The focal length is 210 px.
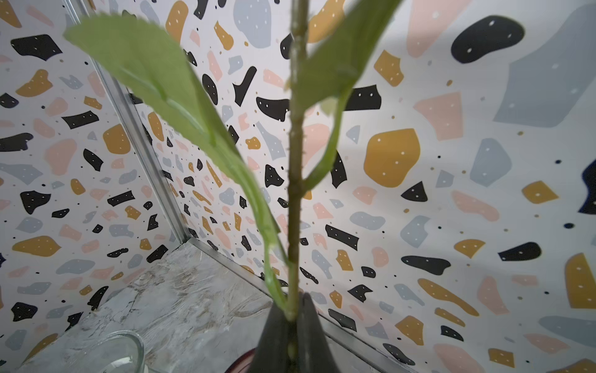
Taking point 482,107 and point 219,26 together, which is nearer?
point 482,107

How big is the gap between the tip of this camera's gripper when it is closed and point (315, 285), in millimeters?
347

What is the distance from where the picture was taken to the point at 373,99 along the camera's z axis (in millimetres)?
213

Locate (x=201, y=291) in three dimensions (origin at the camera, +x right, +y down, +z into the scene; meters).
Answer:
(-0.216, 0.233, 0.491)

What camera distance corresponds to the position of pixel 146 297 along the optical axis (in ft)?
1.61

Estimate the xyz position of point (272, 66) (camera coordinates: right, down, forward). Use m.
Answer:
(-0.026, -0.137, 0.259)

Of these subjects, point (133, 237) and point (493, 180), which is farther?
point (133, 237)

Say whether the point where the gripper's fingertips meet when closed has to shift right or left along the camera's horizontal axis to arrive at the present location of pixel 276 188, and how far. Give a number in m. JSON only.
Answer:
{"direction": "left", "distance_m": 0.030}

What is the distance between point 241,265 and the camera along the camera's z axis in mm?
556

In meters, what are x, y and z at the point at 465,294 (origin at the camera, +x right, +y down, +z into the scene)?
(0.204, 0.120, 0.247)

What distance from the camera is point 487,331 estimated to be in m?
0.25

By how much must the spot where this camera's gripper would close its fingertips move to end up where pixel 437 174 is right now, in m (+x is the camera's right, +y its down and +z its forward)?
(0.145, -0.060, 0.115)

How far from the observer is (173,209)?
2.044 ft

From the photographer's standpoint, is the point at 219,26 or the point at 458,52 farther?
the point at 219,26

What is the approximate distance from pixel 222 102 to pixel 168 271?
45.2 centimetres

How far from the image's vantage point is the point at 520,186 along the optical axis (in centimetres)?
17.8

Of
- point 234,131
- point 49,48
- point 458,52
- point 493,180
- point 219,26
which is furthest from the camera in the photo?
point 49,48

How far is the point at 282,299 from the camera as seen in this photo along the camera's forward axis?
8.2 cm

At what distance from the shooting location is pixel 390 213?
25.7 centimetres

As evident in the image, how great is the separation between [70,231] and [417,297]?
0.70 meters

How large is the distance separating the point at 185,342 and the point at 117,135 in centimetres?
46.0

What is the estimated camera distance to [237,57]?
281mm

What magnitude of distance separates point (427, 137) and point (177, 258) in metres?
0.64

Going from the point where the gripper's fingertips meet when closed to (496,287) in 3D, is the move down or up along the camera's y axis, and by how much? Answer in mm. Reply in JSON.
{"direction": "down", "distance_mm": 51}

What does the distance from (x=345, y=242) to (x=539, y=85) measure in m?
0.24

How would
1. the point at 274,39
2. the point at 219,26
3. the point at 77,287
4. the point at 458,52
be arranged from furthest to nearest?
the point at 77,287
the point at 219,26
the point at 274,39
the point at 458,52
